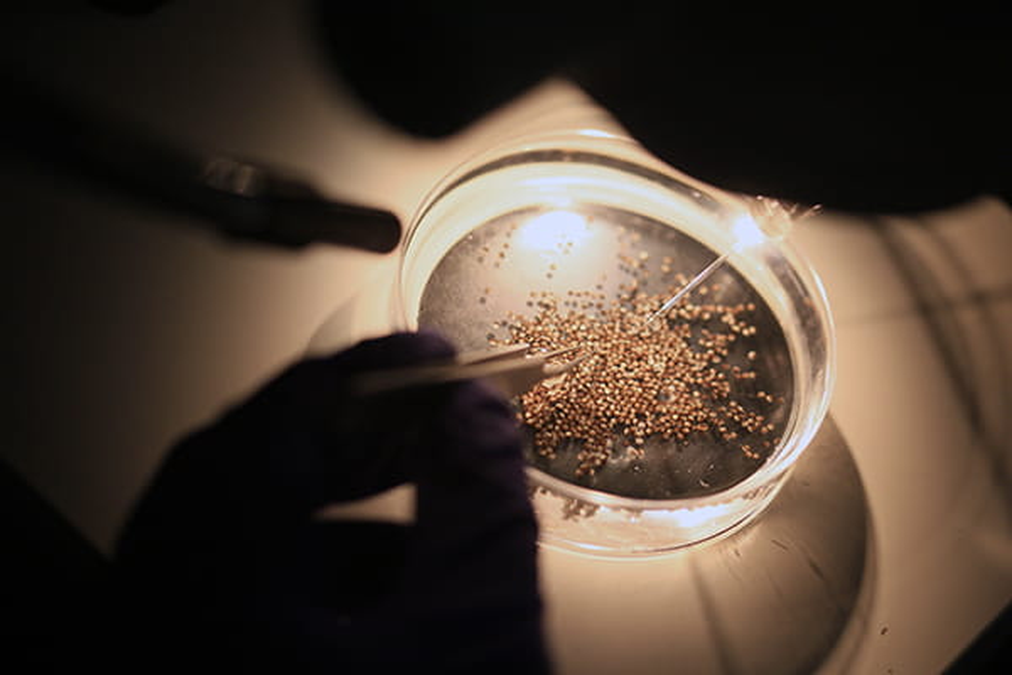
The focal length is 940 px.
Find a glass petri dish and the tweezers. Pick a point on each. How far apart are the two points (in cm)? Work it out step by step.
Glass petri dish: pixel (613, 272), depth ≈ 22.2 cm
Tweezers: pixel (471, 367), depth ≈ 16.4 cm
Offset across the image ≈ 3.7 cm
Depth offset = 22.2 − 16.4 = 5.8 cm
Total distance = √(offset across the image² + depth offset²) = √(3.7² + 5.8²) = 6.9 cm
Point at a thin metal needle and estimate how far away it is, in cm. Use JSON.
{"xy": [689, 287], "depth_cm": 22.0}
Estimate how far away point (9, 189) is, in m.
0.203
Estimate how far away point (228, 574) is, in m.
0.147
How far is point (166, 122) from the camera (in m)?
0.221
